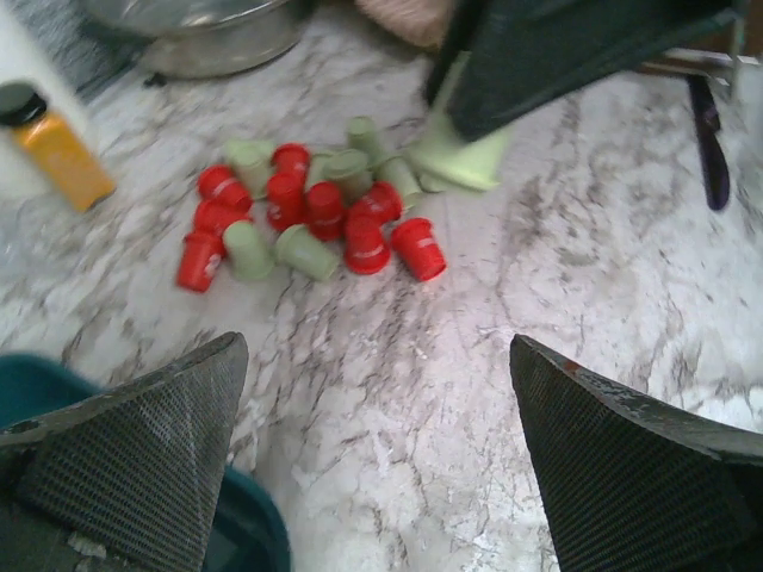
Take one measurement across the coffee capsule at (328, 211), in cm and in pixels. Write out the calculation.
Actual size: about 3.1 cm
Edges: (306, 211), (346, 211)
Size in the image = 346 - 306 = 40 px
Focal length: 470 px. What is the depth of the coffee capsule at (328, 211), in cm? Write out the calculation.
Depth = focal length * actual size / size in the image = 470 * 3.1 / 40 = 36.4 cm
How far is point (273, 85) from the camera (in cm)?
51.8
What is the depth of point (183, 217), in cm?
42.0
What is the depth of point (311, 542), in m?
0.27
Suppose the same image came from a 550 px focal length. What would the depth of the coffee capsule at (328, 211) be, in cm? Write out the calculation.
Depth = focal length * actual size / size in the image = 550 * 3.1 / 40 = 42.6 cm
